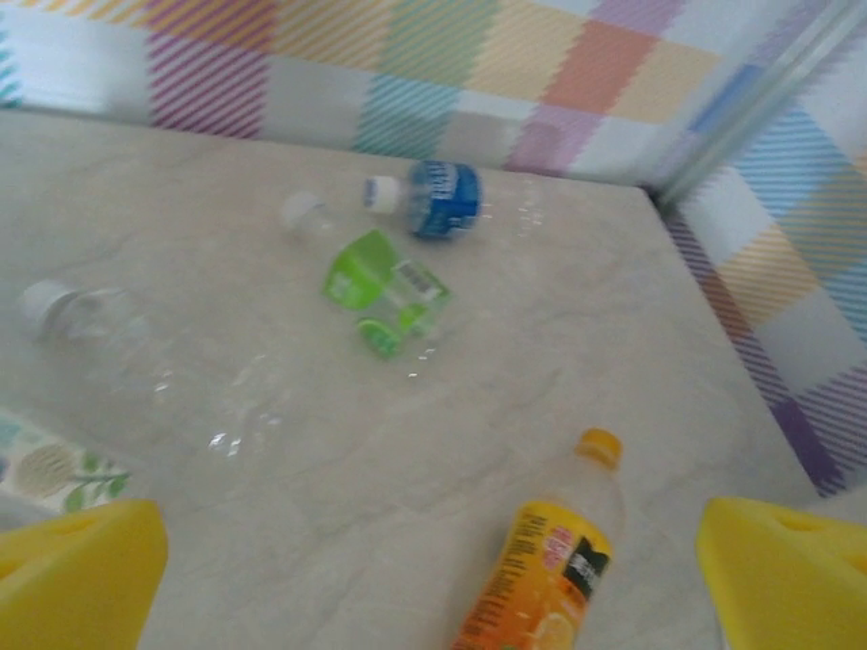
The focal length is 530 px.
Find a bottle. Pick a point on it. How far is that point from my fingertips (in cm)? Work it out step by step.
Where the fingertips would meet: at (430, 527), depth ≈ 9.3 cm
Bottle: at (531, 605), depth ≈ 27.9 cm
Forward = object depth - fingertip depth = 27.9 - 9.3 = 18.6 cm
Right of the fingertips ≈ 5.5 cm
Down from the fingertips ≈ 11.2 cm
Distance = sqrt(forward^2 + right^2 + down^2) = sqrt(18.6^2 + 5.5^2 + 11.2^2) = 22.4 cm
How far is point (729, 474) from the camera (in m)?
0.461
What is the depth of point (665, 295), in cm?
56.7
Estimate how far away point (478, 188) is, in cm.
44.9
